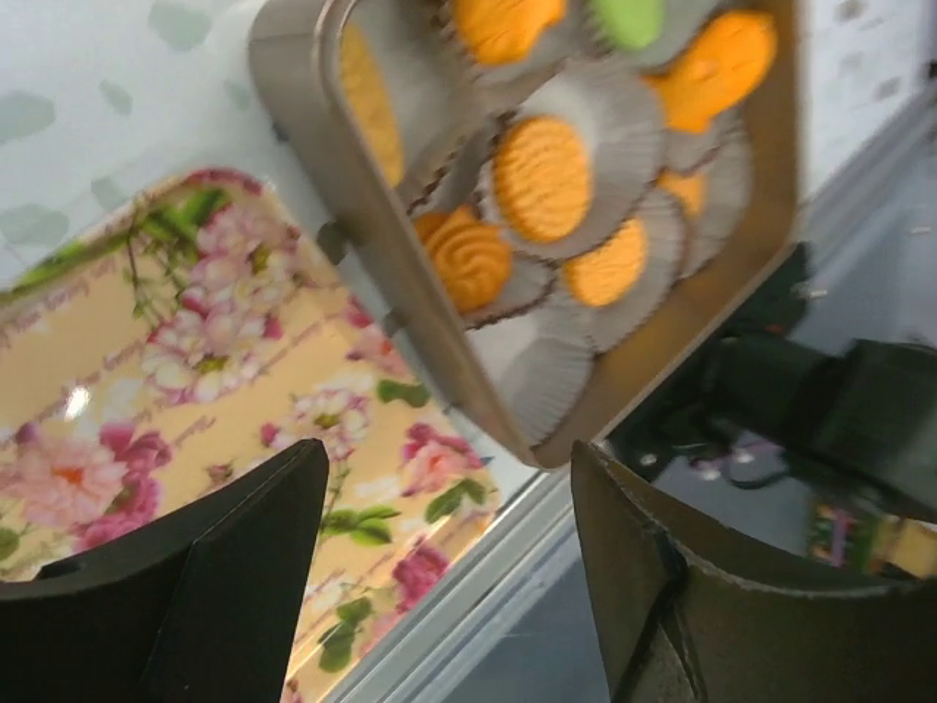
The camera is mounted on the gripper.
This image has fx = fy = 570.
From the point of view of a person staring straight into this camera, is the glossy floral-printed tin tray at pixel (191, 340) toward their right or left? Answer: Right
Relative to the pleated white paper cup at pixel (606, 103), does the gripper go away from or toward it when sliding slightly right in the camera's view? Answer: Toward
